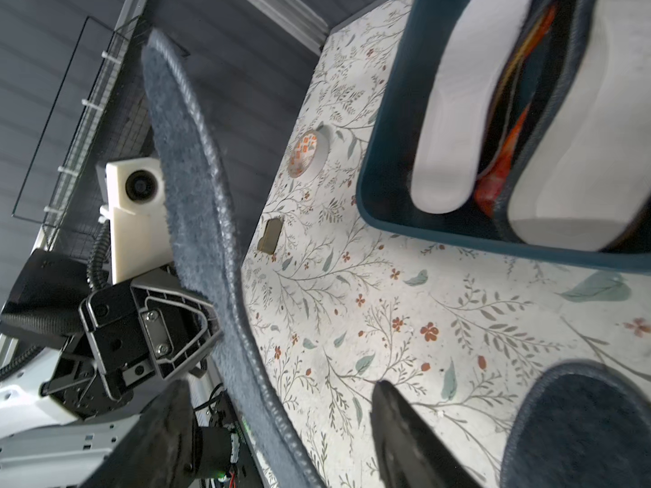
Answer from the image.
From the wrist camera, does the white insole at (487, 29) show up left or right of the gripper?
=> right
What advance is still needed to bring the fingertips level with the white insole at (487, 29)?
=> 25 cm from the fingertips.
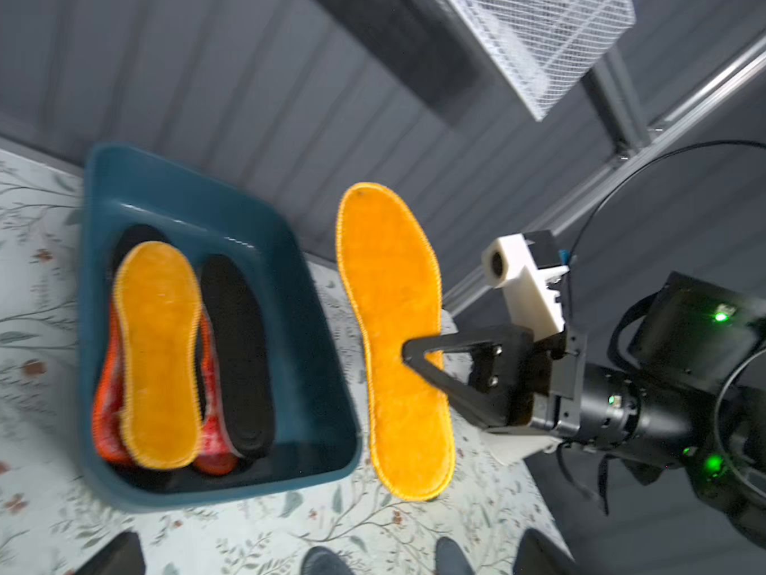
From the wrist camera, does the black insole at (231, 305) show up left or right of the gripper?
=> left
What advance is still needed to bring the fingertips level with the orange insole at (389, 270)?
=> 22 cm from the fingertips.
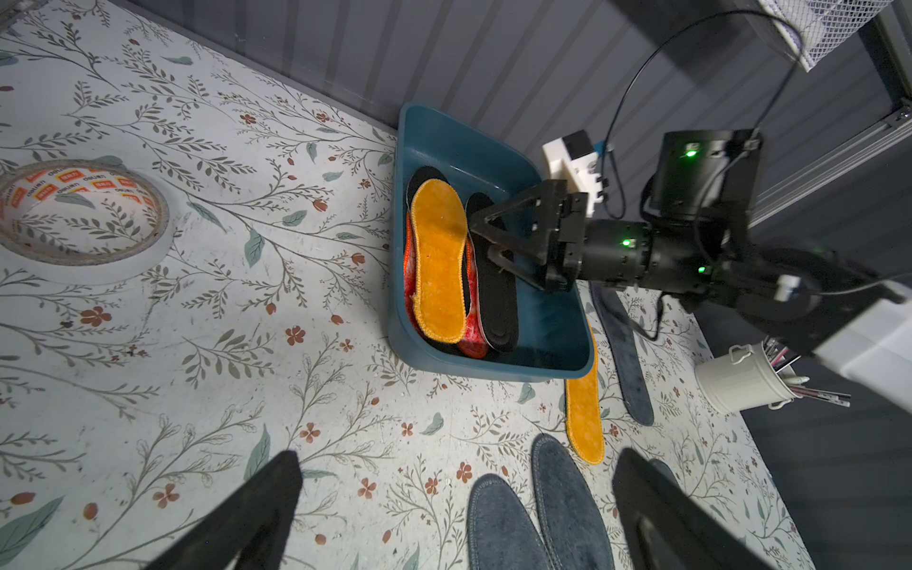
From the wrist camera, does the orange insole at (438, 214) show up left or right of the gripper?
=> left
What advance is still needed to bring the fingertips level with the black insole at (498, 317)?
=> 26 cm from the fingertips.
